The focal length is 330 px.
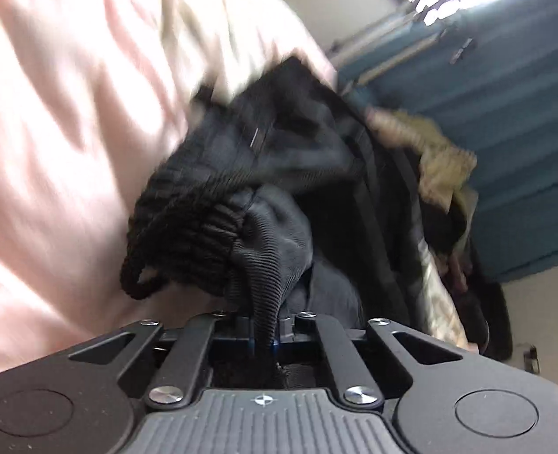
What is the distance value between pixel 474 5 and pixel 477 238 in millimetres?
1272

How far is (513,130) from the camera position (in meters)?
1.298

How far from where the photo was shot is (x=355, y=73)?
1.189 meters

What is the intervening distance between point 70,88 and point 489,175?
181.0 centimetres

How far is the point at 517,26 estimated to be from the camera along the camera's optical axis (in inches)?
39.09

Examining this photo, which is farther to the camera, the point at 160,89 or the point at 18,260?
the point at 160,89

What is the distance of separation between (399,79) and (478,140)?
0.502 meters

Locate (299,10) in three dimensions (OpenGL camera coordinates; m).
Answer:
(0.106, 1.003, -1.318)

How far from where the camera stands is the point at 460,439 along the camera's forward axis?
44mm

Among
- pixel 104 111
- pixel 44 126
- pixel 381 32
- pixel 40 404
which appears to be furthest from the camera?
pixel 381 32

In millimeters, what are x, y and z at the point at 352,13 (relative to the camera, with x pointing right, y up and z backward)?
(342, 960, -1264)

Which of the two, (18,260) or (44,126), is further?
(44,126)

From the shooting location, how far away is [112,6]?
0.206 metres

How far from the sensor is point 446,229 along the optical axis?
126.7 centimetres

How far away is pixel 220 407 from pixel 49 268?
13.6 centimetres

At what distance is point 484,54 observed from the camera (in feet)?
3.762

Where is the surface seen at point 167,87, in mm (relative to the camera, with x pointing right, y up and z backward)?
(-90, 114, -245)

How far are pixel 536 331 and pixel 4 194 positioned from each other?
2.173m

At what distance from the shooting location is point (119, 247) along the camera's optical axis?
0.179m

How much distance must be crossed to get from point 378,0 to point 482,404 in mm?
1610

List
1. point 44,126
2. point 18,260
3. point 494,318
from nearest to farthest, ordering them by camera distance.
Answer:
point 18,260 < point 44,126 < point 494,318

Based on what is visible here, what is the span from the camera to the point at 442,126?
4.706ft
